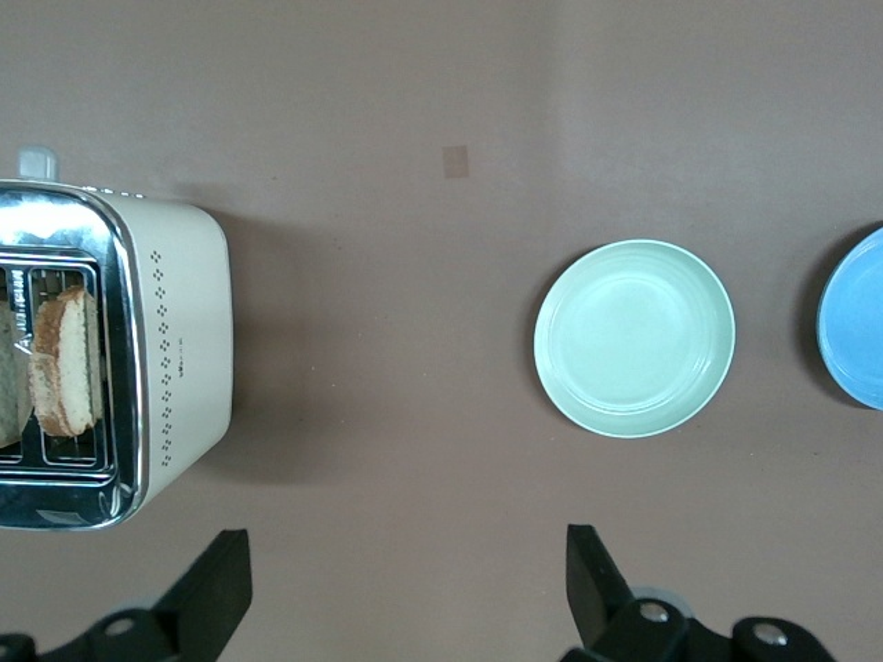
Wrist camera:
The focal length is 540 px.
1. Which way must you shift to be aligned with the slice at x=62, y=368: left or right?
Options: left | right
left
2. Give me the fingertip distance to the pale mint-green plate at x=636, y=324.
Options: 262 mm | 96 mm | 433 mm | 158 mm
433 mm
3. Which direction, up or down in its own view, must the hand go to point right at the slice at x=62, y=368?
Options: down | up
up
4. Quick one: in the hand's frame, is the toaster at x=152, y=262 up or down from the tool line, and how far?
Options: 96 mm up | 96 mm down
96 mm up
5. Is the toaster leftwards compared to the claw?
Options: Yes | No
Yes
6. Advance the TCP 70 mm along its approach direction: would it remain short of the slice at x=62, y=368?
Options: No | Yes
Yes
